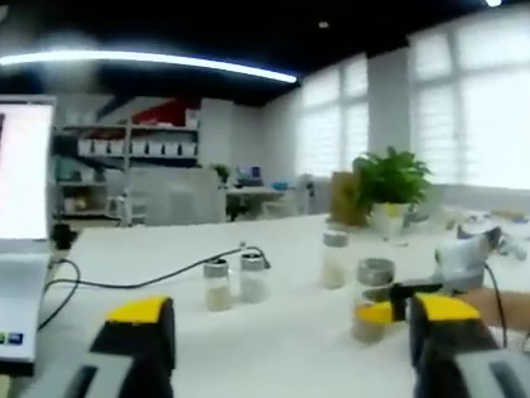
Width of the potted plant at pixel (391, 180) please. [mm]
313 mm.
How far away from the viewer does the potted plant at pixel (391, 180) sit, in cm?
103.6 cm.
